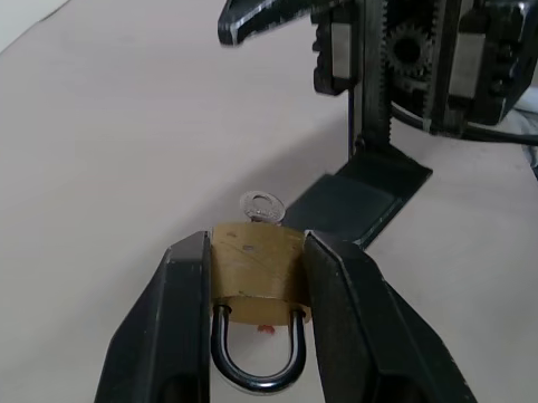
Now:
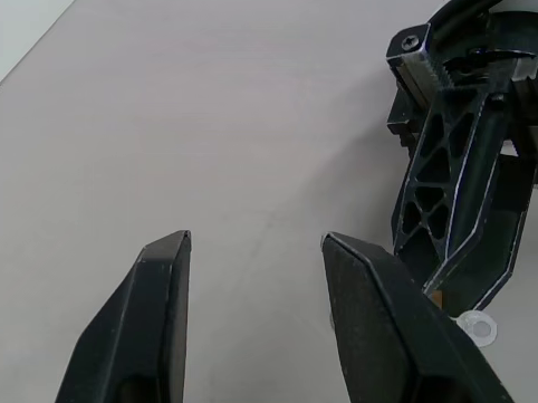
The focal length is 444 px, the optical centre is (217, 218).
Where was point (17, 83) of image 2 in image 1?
out of view
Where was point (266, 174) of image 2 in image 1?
hidden
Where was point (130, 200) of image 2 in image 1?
[43, 260]
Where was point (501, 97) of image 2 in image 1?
moved
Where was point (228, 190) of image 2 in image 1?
[148, 254]
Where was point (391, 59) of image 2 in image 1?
moved
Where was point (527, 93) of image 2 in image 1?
moved
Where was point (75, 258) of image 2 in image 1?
out of view
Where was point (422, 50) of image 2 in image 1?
moved
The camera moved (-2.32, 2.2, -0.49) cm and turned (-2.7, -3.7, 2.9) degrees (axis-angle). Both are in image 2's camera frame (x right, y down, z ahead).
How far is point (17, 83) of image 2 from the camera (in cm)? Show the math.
In image 1: out of view, so can't triangulate
Estimated depth ≈ 27.4 cm
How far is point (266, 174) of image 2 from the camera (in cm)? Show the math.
In image 1: hidden, so can't triangulate
Estimated depth ≈ 21.9 cm
